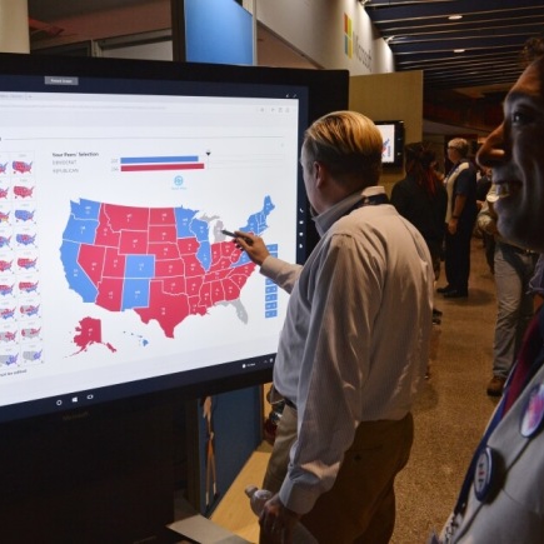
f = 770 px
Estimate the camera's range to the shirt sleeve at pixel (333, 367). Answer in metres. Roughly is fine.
1.7
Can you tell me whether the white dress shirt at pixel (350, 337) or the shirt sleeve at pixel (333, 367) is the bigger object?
white dress shirt
